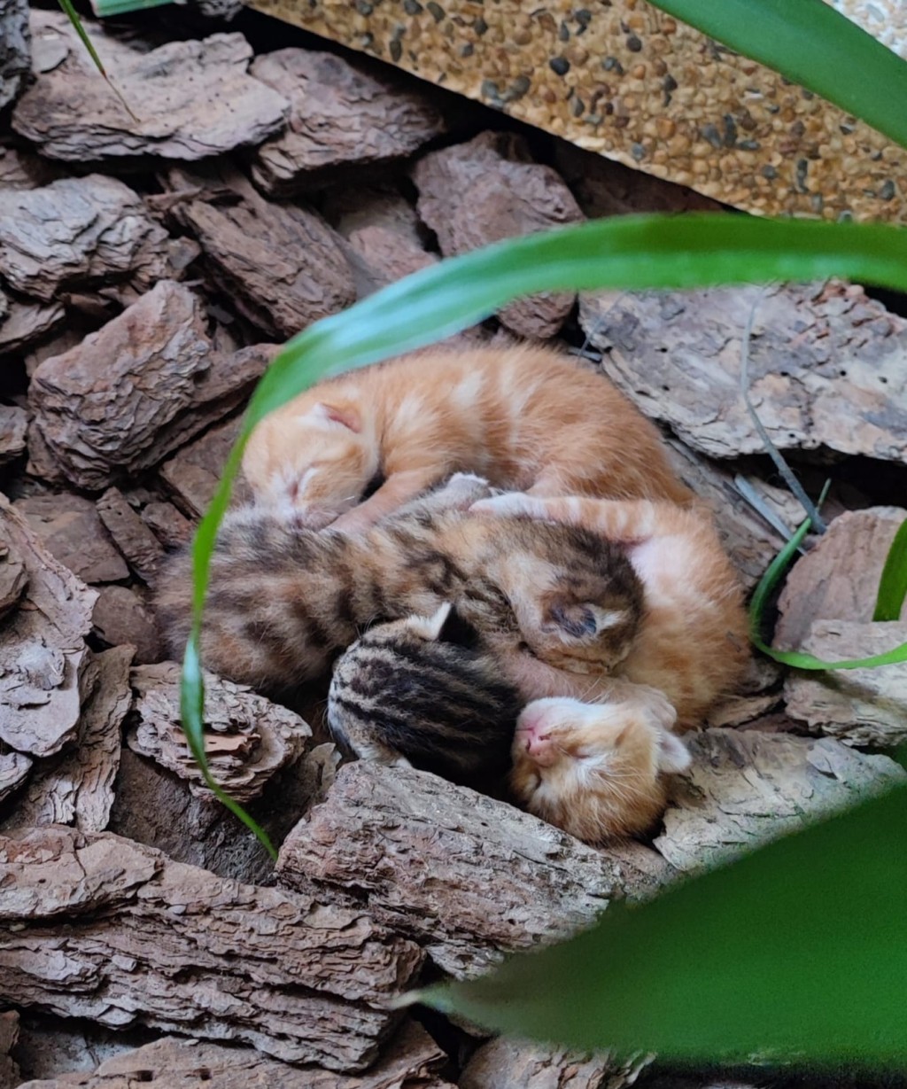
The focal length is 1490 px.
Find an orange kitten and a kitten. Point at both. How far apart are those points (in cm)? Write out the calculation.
Orange kitten: pixel (455, 434), depth ≈ 50.4 cm
Kitten: pixel (399, 579), depth ≈ 42.1 cm
Offset in the image plane ≈ 4.9 cm
Depth offset = 50.4 - 42.1 = 8.3 cm
Total distance = √(offset in the image plane² + depth offset²) = √(4.9² + 8.3²) = 9.6 cm
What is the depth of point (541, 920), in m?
0.33
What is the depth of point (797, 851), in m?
0.21
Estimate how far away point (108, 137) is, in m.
0.48
